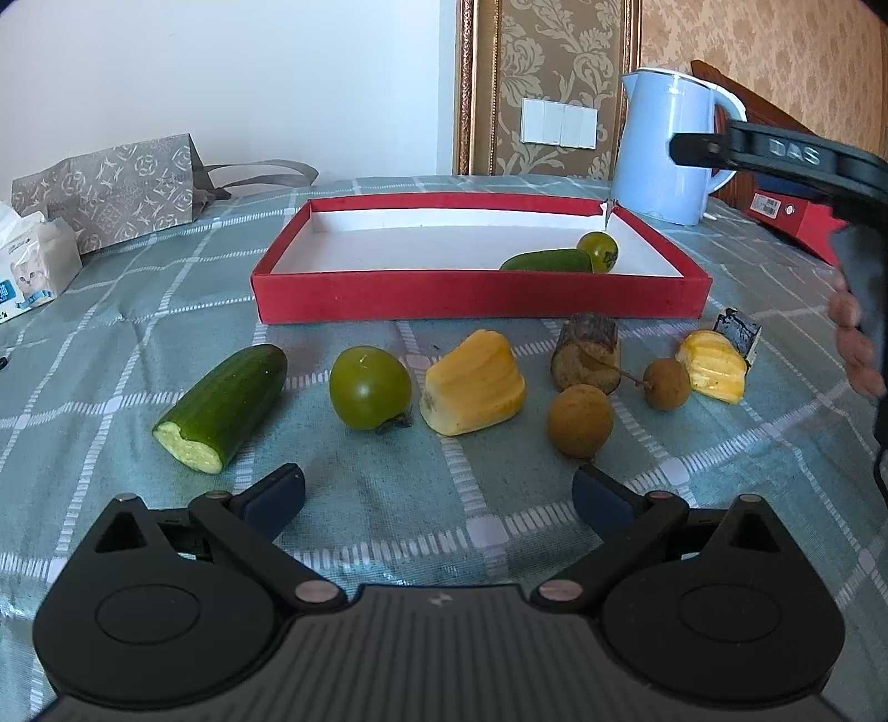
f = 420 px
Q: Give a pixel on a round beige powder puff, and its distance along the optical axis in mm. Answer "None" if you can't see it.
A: None
